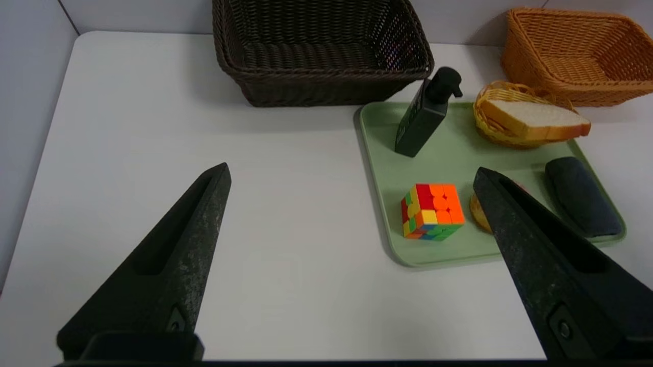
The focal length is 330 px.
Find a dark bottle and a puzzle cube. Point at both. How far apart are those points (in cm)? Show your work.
Dark bottle: at (425, 115), depth ≈ 41.8 cm
Puzzle cube: at (431, 209), depth ≈ 39.5 cm
Gap in the image plane ≈ 11.8 cm
Depth gap = 41.8 − 39.5 = 2.3 cm
Straight-line distance = √(gap in the image plane² + depth gap²) = √(11.8² + 2.3²) = 12.0 cm
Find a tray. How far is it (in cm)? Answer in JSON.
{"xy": [456, 151], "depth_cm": 52.0}
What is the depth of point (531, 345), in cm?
39.2
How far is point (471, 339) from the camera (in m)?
0.386
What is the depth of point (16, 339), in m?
0.320
